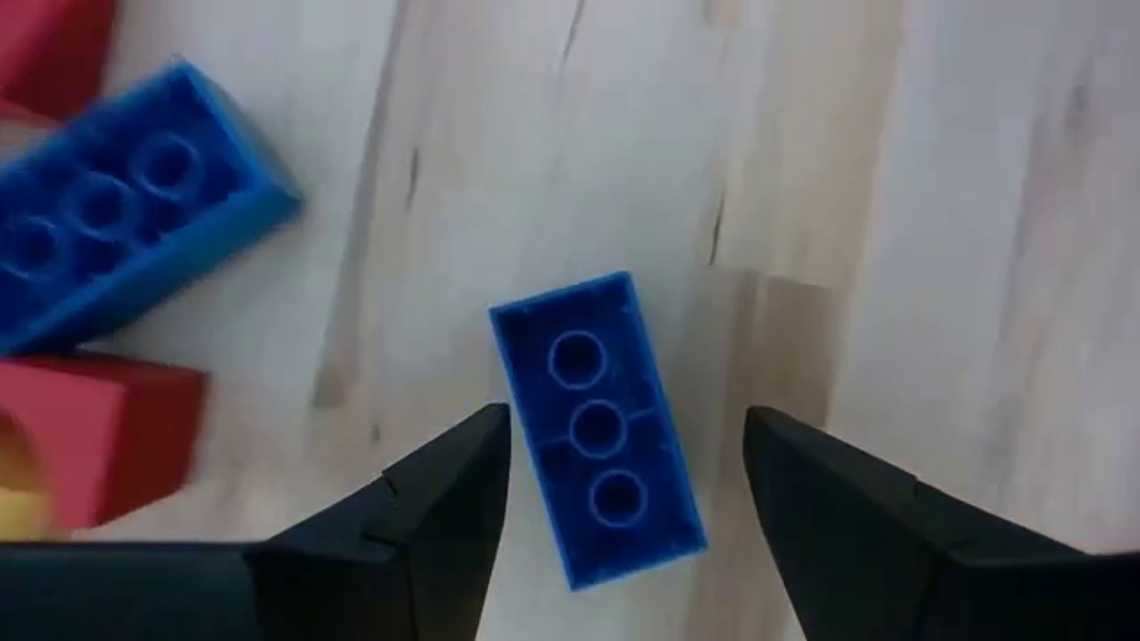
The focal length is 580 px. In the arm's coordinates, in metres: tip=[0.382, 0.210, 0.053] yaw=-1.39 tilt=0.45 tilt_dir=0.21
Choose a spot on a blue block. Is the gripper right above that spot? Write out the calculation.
Blue block: at (572, 339)
Spot straight below the gripper: (622, 420)
Gap right in the picture ~ -0.011 m
Gap up in the picture ~ 0.018 m
Picture right, in the arm's axes = (cos(yaw), sin(yaw)) = (cos(-1.39), sin(-1.39)) = (0.180, -0.984)
Picture up, in the arm's axes = (-sin(yaw), cos(yaw)) = (0.984, 0.180)
Move = gap right * picture right + gap up * picture up = -0.011 * (0.180, -0.984) + 0.018 * (0.984, 0.180) = (0.016, 0.014) m
Target = tip + move = (0.382, 0.210) + (0.016, 0.014) = (0.398, 0.224) m
Distance to move = sqrt(0.016**2 + 0.014**2) = 0.021 m
Lined up (within 0.02 m)? 0.021 >= 0.02, so no
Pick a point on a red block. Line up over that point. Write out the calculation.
Red block: at (104, 410)
Spot straight below the gripper: (622, 420)
Gap right in the picture ~ -0.104 m
Gap up in the picture ~ 0.003 m
Picture right, in the arm's axes = (cos(yaw), sin(yaw)) = (cos(-1.39), sin(-1.39)) = (0.180, -0.984)
Picture up, in the arm's axes = (-sin(yaw), cos(yaw)) = (0.984, 0.180)
Move = gap right * picture right + gap up * picture up = -0.104 * (0.180, -0.984) + 0.003 * (0.984, 0.180) = (-0.016, 0.103) m
Target = tip + move = (0.382, 0.210) + (-0.016, 0.103) = (0.366, 0.313) m
Distance to move = sqrt((-0.016)**2 + 0.103**2) = 0.104 m
Lined up before the move (within 0.02 m)? 0.104 >= 0.02, so no
